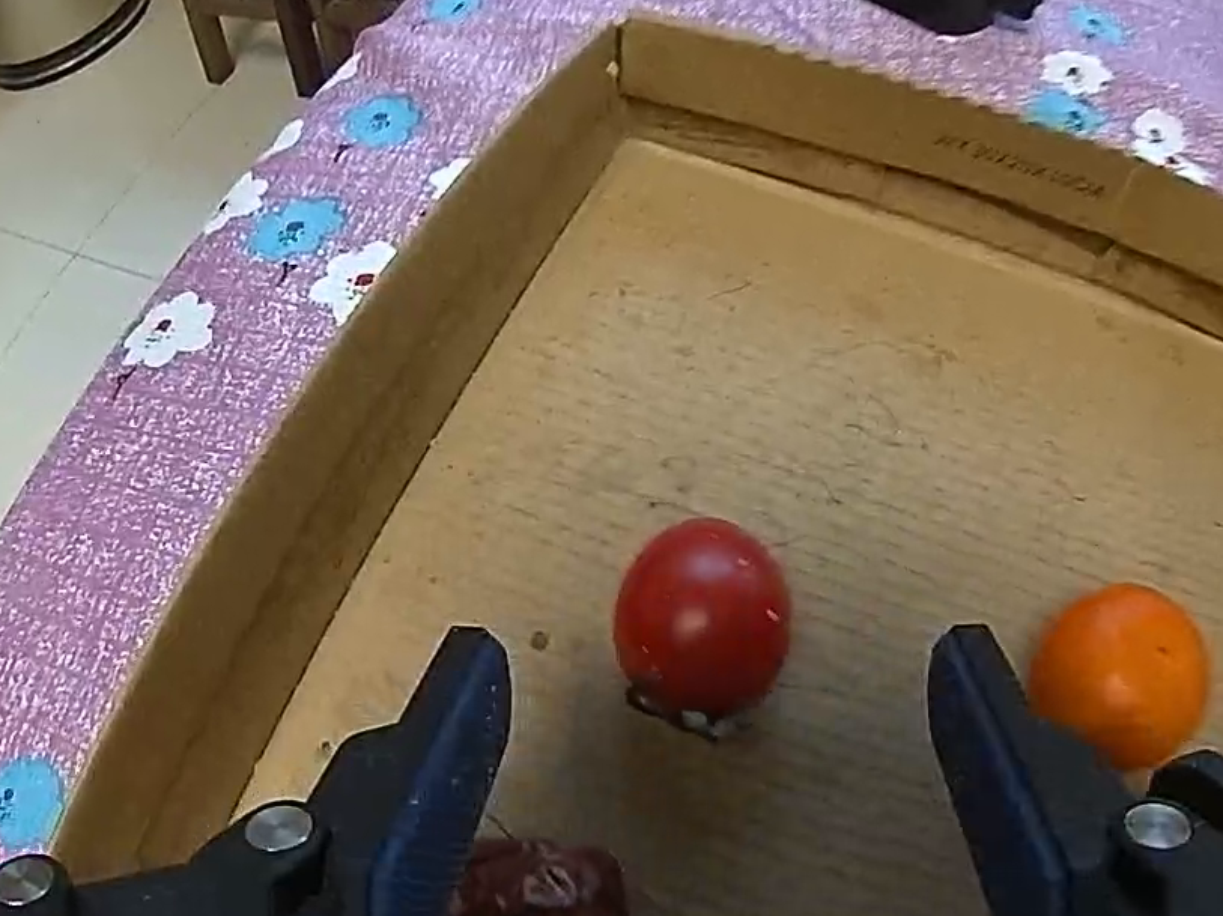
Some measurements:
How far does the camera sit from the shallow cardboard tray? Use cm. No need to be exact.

20

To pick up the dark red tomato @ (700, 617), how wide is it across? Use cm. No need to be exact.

3

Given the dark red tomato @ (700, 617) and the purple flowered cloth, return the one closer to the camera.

dark red tomato

